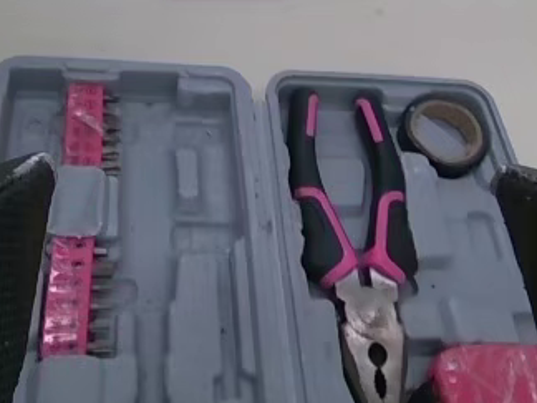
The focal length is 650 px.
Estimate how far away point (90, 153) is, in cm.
27.5
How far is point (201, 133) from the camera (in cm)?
29.9
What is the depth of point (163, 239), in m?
0.27
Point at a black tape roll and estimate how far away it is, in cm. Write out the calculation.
Pixel: (448, 108)
Edge pixels: (409, 106), (482, 158)
Span in pixels = √((482 − 409)² + (158 − 106)²) = 90 px
Real span ≈ 4.2 cm
Depth = focal length × real span / span in pixels = 650 × 4.2 / 90 = 30.3 cm
